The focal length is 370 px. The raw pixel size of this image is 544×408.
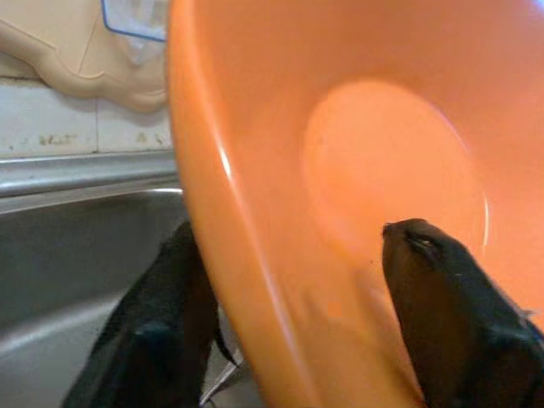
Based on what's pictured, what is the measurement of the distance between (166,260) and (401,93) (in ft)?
0.382

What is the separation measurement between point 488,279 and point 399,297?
0.075 ft

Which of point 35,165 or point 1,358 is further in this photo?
point 35,165

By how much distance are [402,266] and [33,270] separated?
39.9 cm

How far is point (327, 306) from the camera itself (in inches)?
3.41

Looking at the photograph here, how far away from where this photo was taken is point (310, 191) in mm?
109

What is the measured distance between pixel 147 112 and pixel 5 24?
0.174 metres

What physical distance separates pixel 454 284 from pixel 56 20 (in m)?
0.461

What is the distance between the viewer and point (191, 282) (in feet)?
0.222

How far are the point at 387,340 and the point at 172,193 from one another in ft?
1.299

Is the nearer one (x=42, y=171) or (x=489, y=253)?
(x=489, y=253)

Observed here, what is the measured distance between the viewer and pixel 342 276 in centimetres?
10.1

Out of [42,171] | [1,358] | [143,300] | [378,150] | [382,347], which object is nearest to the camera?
[143,300]

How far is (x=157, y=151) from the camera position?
1.722 ft

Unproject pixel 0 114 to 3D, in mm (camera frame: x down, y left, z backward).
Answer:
(-96, 292, -387)

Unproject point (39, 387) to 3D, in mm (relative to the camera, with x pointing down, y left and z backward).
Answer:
(179, 226, -352)

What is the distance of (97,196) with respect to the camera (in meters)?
0.403

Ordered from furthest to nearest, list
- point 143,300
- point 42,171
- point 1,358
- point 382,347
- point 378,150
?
1. point 42,171
2. point 1,358
3. point 378,150
4. point 382,347
5. point 143,300

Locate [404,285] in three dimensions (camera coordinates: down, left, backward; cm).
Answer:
(1.9, -3.1, -8.5)

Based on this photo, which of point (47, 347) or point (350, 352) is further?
point (47, 347)

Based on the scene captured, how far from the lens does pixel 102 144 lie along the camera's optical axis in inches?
18.65

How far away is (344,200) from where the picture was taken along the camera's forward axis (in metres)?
0.118

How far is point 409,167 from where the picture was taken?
14.3cm
